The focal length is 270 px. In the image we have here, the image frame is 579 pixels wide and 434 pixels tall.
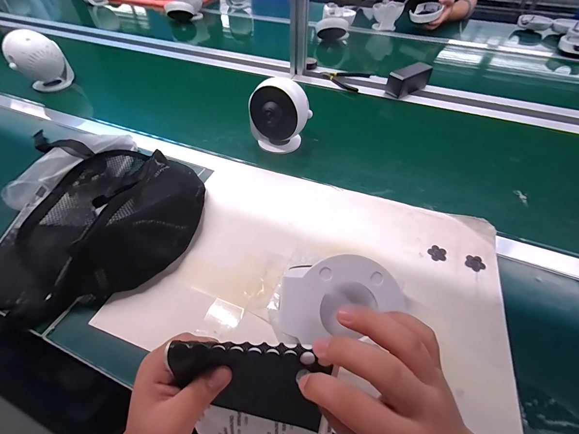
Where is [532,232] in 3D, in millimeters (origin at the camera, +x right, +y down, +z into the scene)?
(398, 25, 441)

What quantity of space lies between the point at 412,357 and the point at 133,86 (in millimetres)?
1074

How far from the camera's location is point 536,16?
1129mm

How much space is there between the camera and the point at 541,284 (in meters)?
0.38

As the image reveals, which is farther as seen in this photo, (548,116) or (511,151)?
(548,116)

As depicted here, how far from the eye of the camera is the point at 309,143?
23.53 inches

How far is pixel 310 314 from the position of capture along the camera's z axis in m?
0.22

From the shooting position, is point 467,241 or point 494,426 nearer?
point 494,426

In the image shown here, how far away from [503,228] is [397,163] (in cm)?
21.1

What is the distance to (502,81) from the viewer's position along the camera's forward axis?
1.13 m

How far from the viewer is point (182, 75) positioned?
917 millimetres

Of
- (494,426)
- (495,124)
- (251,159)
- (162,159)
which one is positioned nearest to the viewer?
(494,426)

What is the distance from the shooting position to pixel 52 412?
0.76 m

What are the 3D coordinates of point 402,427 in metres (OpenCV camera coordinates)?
(0.059, 0.110, 0.141)

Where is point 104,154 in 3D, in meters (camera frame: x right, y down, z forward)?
(-0.334, -0.113, 0.489)

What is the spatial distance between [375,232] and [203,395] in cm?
33.4

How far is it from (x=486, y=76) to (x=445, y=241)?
45.11 inches

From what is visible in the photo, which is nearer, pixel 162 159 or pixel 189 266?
pixel 189 266

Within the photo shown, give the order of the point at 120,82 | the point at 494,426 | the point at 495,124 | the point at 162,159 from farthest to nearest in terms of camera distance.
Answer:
the point at 120,82, the point at 495,124, the point at 162,159, the point at 494,426

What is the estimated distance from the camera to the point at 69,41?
863mm

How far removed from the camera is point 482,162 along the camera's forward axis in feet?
1.87

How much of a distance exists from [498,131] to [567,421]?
58.5 cm

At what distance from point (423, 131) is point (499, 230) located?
0.30m
